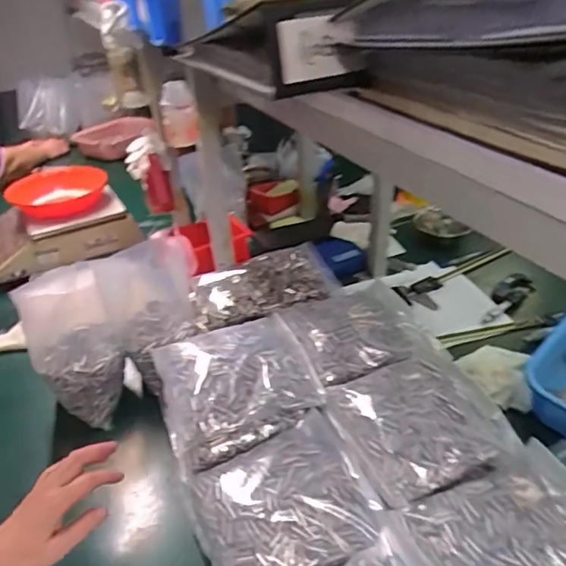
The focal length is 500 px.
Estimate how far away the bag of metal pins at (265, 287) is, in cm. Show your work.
Opposite edges: (193, 307), (328, 266)
Real span ≈ 22.6 cm
Apparent span = sqrt((328 - 193)^2 + (307 - 266)^2) = 141 px
Depth = focal length * real span / apparent span = 500 * 22.6 / 141 = 80.1 cm
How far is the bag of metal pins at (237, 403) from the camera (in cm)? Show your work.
Opposite edges: (164, 420), (313, 369)
Real span ≈ 20.9 cm
Apparent span = sqrt((313 - 164)^2 + (420 - 369)^2) = 157 px
Depth = focal length * real span / apparent span = 500 * 20.9 / 157 = 66.6 cm
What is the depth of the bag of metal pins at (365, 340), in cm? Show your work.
Opposite edges: (278, 313), (434, 351)
Real span ≈ 23.1 cm
Apparent span = sqrt((434 - 278)^2 + (351 - 313)^2) = 161 px
Depth = focal length * real span / apparent span = 500 * 23.1 / 161 = 71.7 cm
